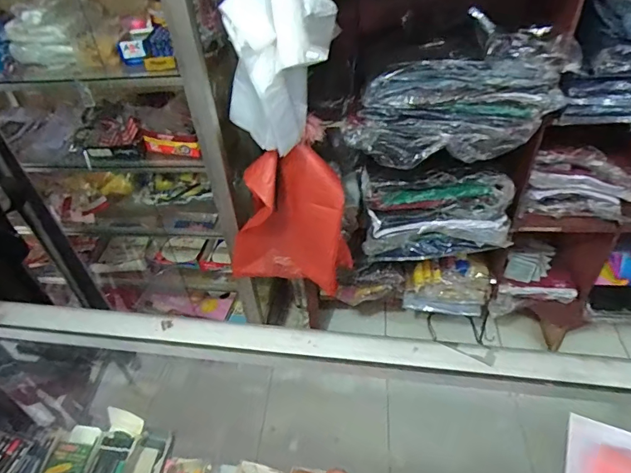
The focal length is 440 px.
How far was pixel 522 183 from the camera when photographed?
105.1 cm

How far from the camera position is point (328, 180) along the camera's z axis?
1026mm

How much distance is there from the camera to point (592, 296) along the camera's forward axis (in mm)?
1345

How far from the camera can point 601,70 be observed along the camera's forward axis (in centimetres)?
85.6

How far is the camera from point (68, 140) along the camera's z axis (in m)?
1.110

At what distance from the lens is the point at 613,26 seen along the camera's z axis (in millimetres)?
842

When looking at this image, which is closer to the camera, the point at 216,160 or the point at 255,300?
the point at 216,160

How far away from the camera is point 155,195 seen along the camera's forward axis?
125.9cm

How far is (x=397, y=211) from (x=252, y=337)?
779 millimetres

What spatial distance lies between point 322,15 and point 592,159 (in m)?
0.730

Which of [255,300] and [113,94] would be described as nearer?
[113,94]

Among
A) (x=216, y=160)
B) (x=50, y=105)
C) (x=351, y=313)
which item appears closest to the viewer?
(x=216, y=160)

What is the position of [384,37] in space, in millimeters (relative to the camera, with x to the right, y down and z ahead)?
(159, -467, 1014)

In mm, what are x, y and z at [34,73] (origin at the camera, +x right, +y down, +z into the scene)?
(-691, -400, 1025)

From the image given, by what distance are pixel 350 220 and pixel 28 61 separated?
87.5 cm

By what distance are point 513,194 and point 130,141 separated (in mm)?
945

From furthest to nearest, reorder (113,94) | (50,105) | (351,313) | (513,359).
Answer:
(351,313), (50,105), (113,94), (513,359)

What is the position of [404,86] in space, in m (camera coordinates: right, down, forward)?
(0.181, -0.307, 0.889)

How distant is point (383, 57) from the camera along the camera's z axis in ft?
3.398

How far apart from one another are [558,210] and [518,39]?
0.502 meters

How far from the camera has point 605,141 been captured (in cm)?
108.8

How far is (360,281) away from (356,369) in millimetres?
812

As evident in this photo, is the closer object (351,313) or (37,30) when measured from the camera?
(37,30)
